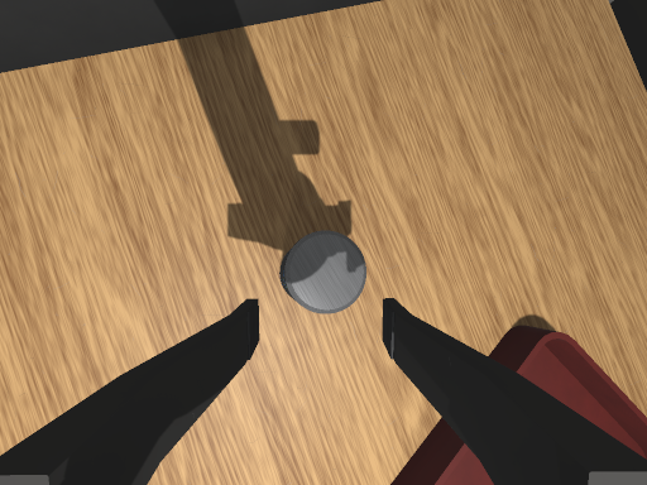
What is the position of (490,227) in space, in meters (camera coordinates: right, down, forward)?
(0.235, -0.020, 0.428)

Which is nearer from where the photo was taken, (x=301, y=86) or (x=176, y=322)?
(x=176, y=322)

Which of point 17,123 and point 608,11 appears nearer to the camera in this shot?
point 17,123

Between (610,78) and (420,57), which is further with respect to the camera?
(610,78)

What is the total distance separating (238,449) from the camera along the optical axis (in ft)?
1.113

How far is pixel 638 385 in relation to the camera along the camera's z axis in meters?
0.446

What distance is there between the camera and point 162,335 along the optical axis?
1.107 ft

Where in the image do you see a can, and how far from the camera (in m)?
(324, 272), 0.267 m

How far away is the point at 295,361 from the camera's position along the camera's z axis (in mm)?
360

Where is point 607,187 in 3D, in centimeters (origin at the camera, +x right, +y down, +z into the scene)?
(44.0, -8.5, 47.4)

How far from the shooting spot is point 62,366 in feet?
1.040

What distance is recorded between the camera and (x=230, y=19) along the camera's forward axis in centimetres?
37.5

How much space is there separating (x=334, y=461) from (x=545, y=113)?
57.0cm

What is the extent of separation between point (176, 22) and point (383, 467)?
57.7 centimetres

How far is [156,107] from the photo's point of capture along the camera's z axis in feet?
1.186

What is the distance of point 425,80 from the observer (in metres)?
0.434

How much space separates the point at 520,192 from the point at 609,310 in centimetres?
22.0

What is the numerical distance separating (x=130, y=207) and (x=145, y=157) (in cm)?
6.1
